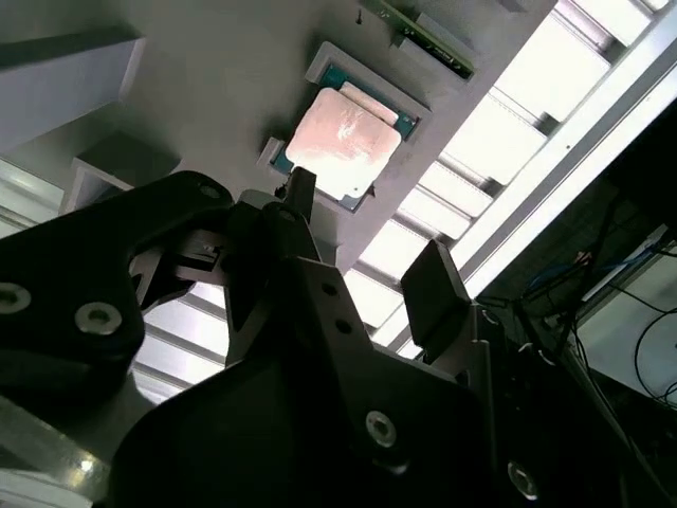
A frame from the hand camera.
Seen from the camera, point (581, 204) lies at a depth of 44.2 inches.
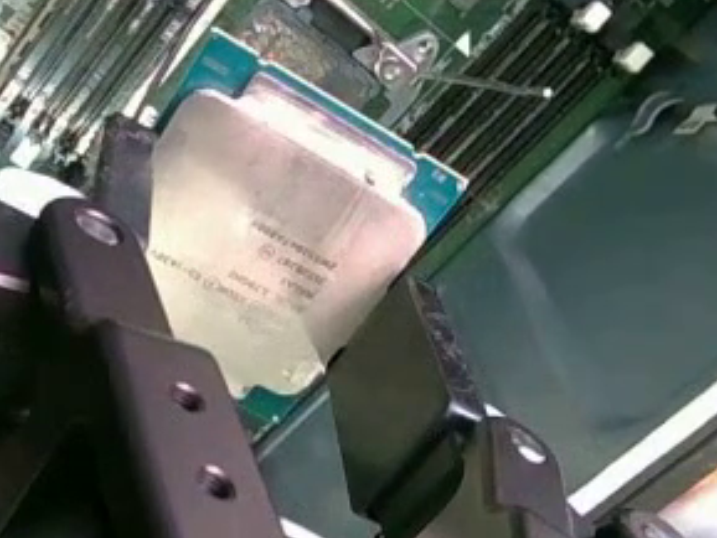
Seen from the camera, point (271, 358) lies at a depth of 6.5 inches.
